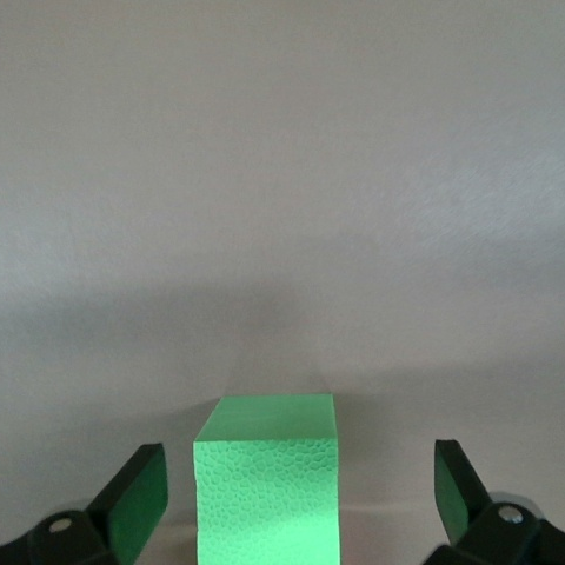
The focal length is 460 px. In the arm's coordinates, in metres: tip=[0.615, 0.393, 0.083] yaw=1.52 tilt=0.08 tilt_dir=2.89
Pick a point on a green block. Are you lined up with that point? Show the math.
Green block: pixel (266, 450)
Going straight down, the gripper lands at: (305, 414)
Error right in the image ≈ -0.015 m
Error up in the image ≈ -0.008 m
Image right, in the arm's axes = (cos(yaw), sin(yaw)) = (cos(1.52), sin(1.52)) = (0.051, 0.999)
Image up, in the arm's axes = (-sin(yaw), cos(yaw)) = (-0.999, 0.051)
Move = error right × image right + error up × image up = -0.015 × (0.051, 0.999) + (-0.008) × (-0.999, 0.051) = (0.007, -0.015) m
Target = tip + move = (0.615, 0.393) + (0.007, -0.015) = (0.622, 0.378) m
Distance to move = √(0.007² + (-0.015)²) = 0.017 m
Lined up (within 0.02 m)? 0.017 < 0.02, so yes
